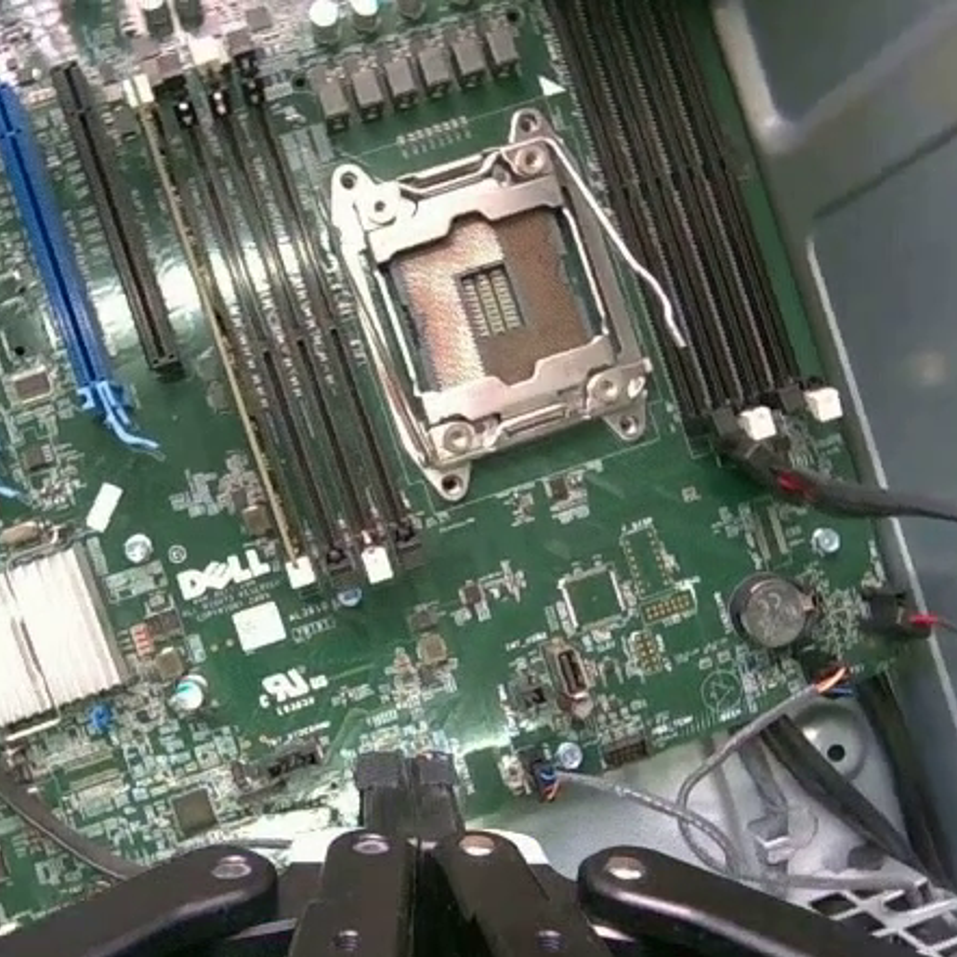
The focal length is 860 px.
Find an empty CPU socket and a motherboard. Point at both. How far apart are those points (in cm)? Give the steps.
Empty CPU socket: pixel (492, 293), depth ≈ 25.1 cm
Motherboard: pixel (321, 628), depth ≈ 25.1 cm
Offset in the image plane ≈ 11.1 cm
Depth offset = 25.1 - 25.1 = 0.0 cm
Straight-line distance = √(offset in the image plane² + depth offset²) = √(11.1² + 0.0²) = 11.1 cm
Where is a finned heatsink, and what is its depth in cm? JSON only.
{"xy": [27, 633], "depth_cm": 23.8}
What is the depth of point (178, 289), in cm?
24.8
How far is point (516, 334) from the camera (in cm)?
25.0
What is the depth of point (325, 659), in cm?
25.1
